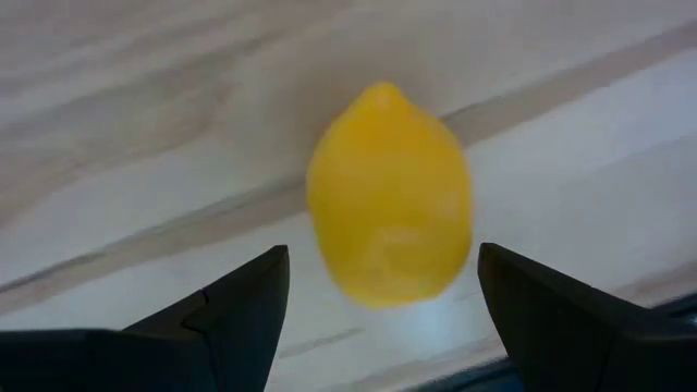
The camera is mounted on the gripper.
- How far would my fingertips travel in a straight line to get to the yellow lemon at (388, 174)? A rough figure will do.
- 0.03 m
